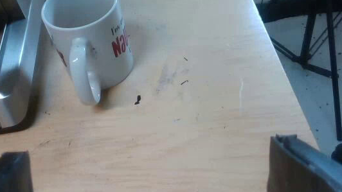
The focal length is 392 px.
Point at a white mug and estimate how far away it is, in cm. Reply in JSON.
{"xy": [88, 38], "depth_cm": 39.2}
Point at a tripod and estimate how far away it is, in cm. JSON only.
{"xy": [310, 30], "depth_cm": 128.3}
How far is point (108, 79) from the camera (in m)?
0.44
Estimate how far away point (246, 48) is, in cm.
46.1
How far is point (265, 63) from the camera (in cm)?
44.1
